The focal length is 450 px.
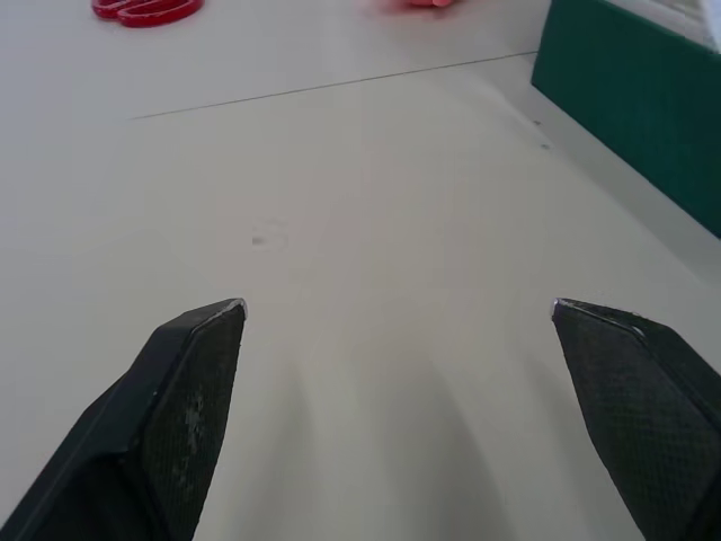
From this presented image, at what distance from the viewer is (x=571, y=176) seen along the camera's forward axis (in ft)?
0.704

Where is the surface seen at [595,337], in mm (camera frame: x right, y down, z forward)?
(44, 13, 82)

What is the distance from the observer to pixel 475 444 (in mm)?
125

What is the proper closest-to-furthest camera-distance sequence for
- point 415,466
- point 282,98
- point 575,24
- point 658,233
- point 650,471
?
point 650,471, point 415,466, point 658,233, point 575,24, point 282,98

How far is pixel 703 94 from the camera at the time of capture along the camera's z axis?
6.84 inches

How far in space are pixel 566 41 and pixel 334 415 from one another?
22.8 centimetres

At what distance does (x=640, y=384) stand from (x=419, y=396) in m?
0.075

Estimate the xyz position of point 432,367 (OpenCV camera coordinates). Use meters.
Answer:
(0.023, 0.032, 0.142)

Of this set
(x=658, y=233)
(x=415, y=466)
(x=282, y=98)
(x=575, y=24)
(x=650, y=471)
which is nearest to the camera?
(x=650, y=471)

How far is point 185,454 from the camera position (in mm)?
67

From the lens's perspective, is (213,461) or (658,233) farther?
(658,233)

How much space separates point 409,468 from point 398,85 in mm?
237

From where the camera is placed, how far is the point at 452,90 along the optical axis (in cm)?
27.6

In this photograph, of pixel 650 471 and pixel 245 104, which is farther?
pixel 245 104

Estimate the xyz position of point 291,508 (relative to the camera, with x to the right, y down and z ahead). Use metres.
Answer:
(-0.017, 0.061, 0.112)

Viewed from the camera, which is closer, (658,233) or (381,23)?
(658,233)

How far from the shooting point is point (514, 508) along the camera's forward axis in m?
0.111

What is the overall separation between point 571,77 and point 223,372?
0.242 meters

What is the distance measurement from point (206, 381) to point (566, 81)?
0.250m

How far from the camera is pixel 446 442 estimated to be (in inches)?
4.98

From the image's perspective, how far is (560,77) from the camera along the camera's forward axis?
0.806 feet

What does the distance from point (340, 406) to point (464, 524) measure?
0.046 meters

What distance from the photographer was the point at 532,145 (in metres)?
0.233
